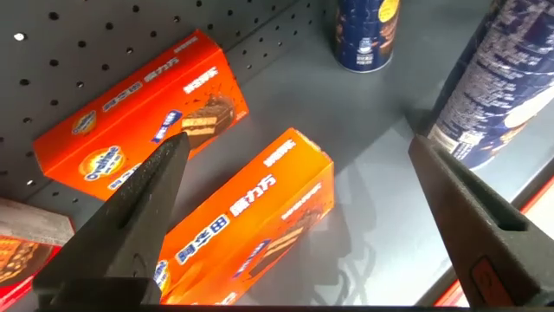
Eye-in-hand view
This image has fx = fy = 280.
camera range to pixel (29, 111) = 0.22 metres
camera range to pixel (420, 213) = 0.25 metres
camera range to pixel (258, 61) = 0.34 metres
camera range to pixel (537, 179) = 0.25 metres
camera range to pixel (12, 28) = 0.18 metres
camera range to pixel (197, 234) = 0.17 metres
